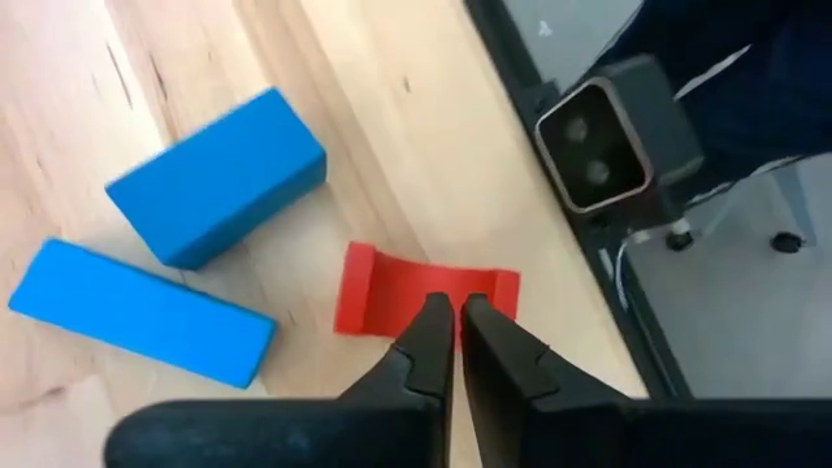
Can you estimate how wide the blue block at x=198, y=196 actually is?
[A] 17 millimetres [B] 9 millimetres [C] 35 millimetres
[C]
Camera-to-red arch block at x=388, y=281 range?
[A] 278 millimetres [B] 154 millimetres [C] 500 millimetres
[B]
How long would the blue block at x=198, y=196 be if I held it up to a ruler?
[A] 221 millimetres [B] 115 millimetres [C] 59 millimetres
[C]
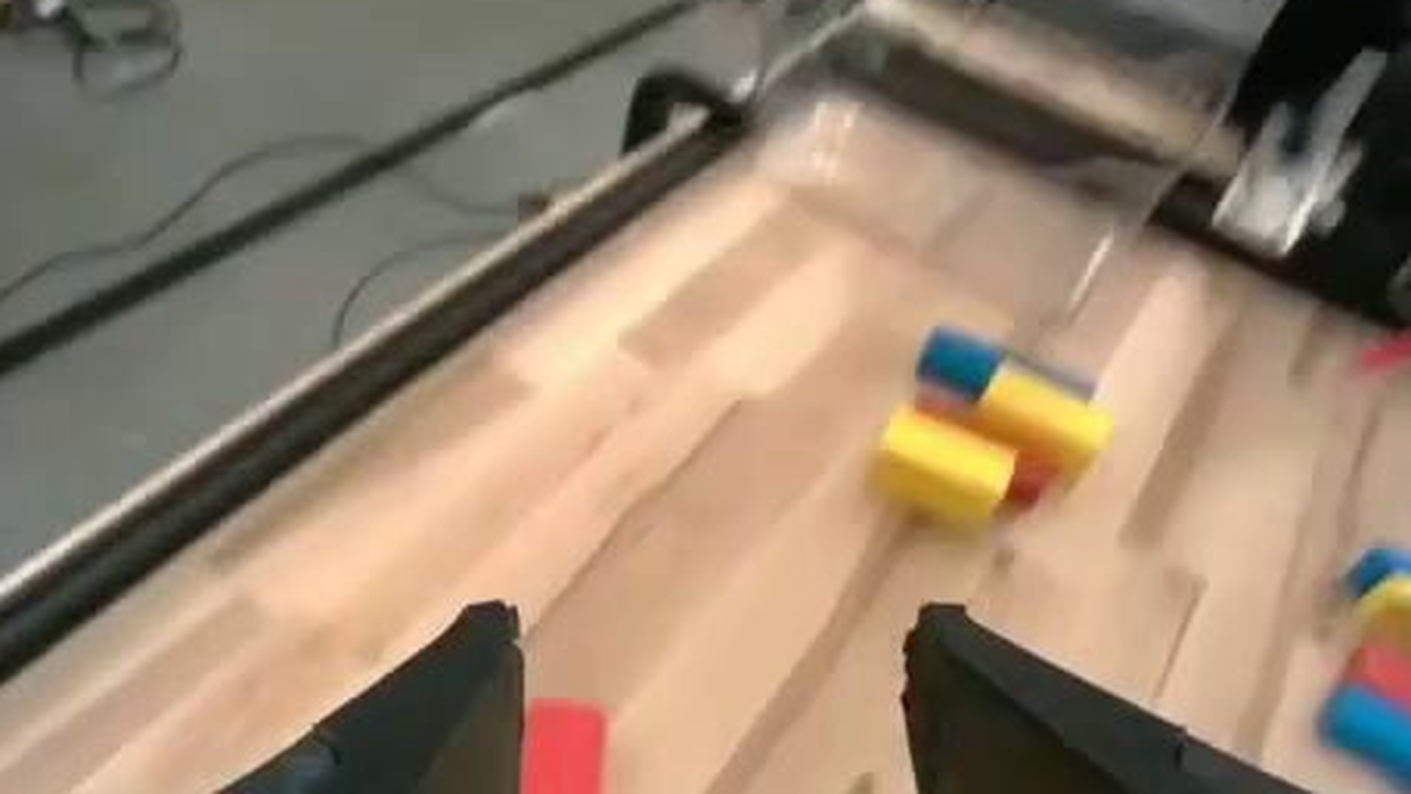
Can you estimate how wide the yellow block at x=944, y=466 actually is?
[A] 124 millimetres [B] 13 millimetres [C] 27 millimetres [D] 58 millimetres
[D]
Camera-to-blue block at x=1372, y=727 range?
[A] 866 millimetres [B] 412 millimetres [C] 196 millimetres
[B]
